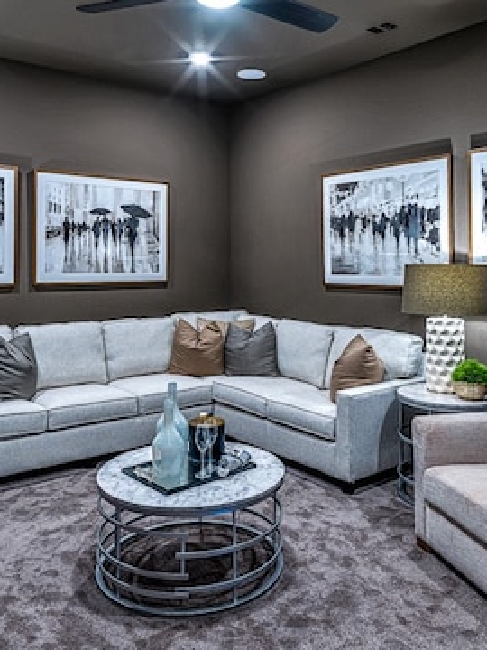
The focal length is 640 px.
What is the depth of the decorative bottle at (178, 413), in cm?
272.8
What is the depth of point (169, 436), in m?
2.664
